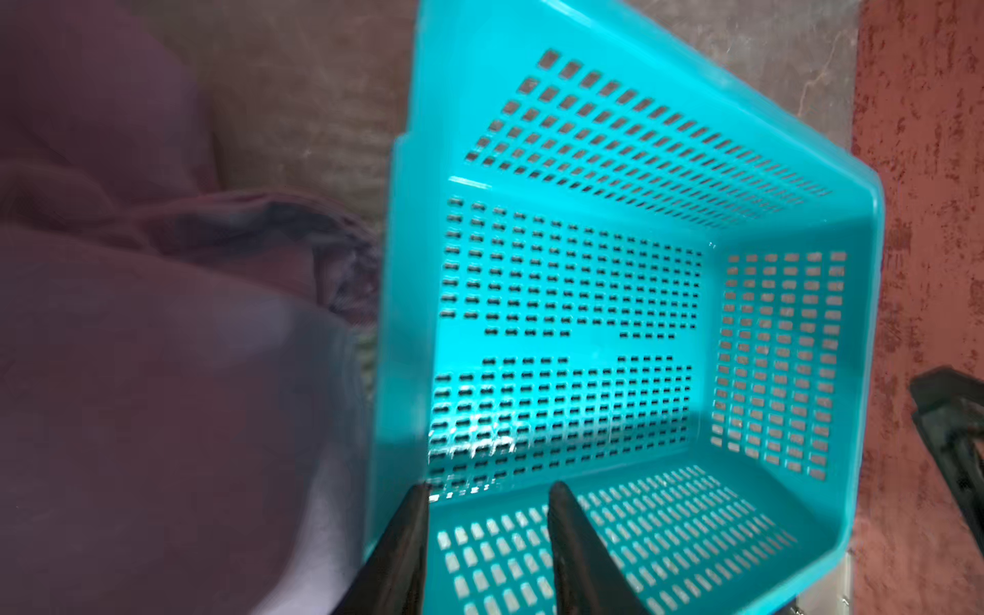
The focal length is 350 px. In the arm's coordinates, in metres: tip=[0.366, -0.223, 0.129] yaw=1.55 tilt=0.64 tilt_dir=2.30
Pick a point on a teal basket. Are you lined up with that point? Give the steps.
Teal basket: pixel (630, 285)
Where the gripper would land if lowered straight down: (392, 390)
Offset right in the picture ≈ 0.192 m
Offset up in the picture ≈ 0.056 m
Picture right, in the arm's axes = (cos(yaw), sin(yaw)) = (cos(1.55), sin(1.55)) = (0.021, 1.000)
Picture up, in the arm's axes = (-sin(yaw), cos(yaw)) = (-1.000, 0.021)
Move = offset right × picture right + offset up × picture up = 0.192 × (0.021, 1.000) + 0.056 × (-1.000, 0.021) = (-0.052, 0.193) m
New position = tip + move = (0.366, -0.223) + (-0.052, 0.193) = (0.314, -0.030) m
Distance to move = √((-0.052)² + 0.193²) = 0.200 m
Lined up (within 0.02 m)? 0.200 ≥ 0.02, so no
